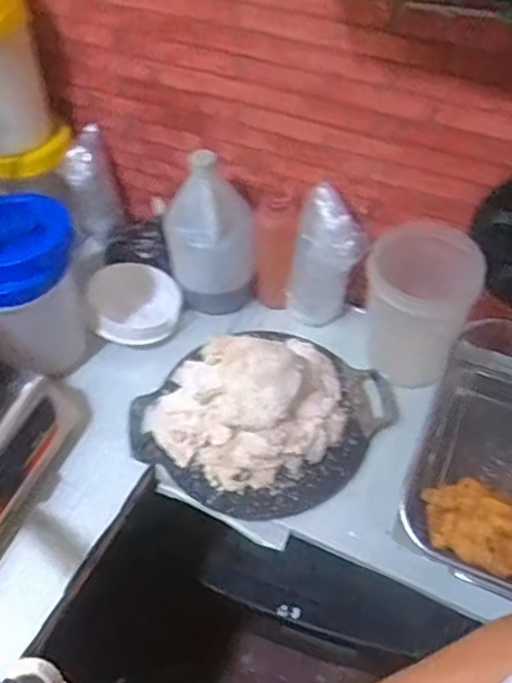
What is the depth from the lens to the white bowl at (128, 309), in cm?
108.0
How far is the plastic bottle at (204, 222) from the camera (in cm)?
101.4
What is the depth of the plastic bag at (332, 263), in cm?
100.0
